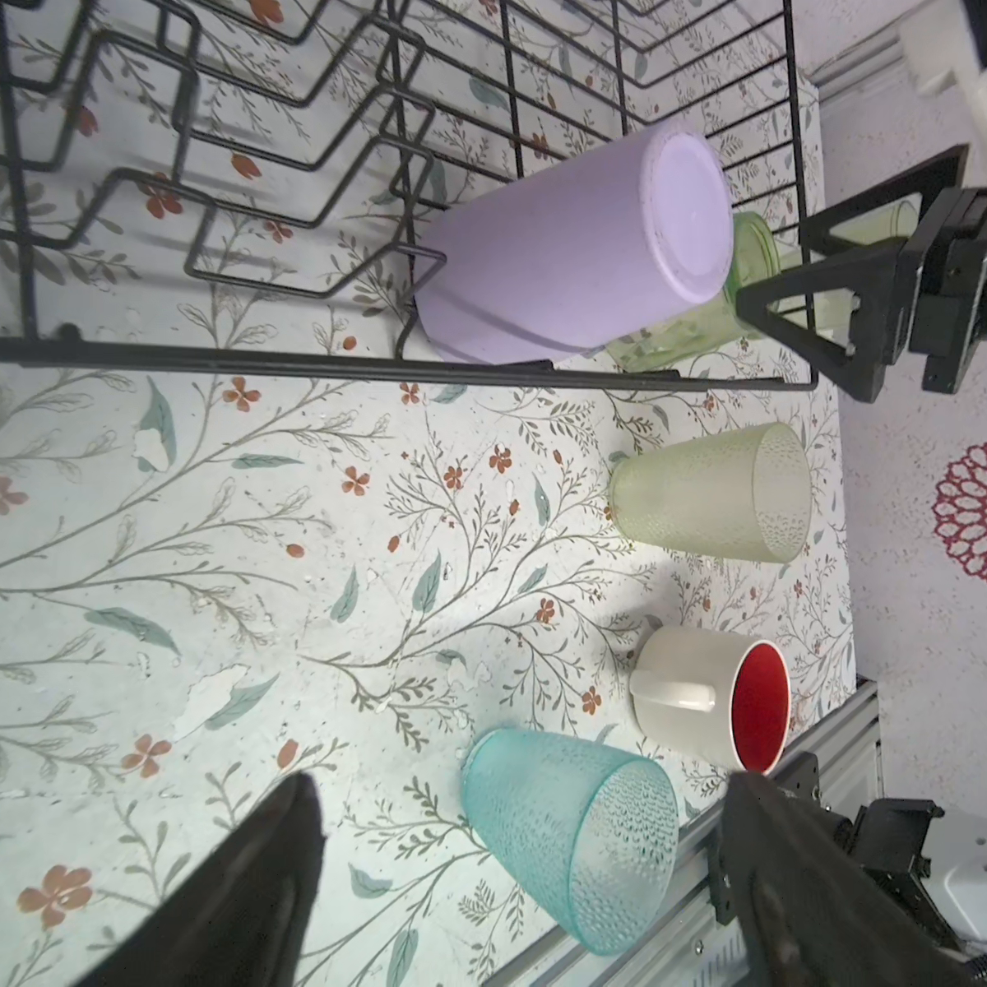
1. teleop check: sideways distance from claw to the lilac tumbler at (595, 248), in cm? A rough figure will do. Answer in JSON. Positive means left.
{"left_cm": -3}
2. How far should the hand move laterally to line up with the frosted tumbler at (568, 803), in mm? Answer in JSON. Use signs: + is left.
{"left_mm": -19}
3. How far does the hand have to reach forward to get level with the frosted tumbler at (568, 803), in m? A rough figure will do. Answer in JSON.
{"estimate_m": 0.10}
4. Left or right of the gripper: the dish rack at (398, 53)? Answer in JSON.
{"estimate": "left"}
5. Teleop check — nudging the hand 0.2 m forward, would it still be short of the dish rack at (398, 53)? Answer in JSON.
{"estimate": true}
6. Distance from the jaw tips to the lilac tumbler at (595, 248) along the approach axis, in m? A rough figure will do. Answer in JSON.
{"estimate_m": 0.16}
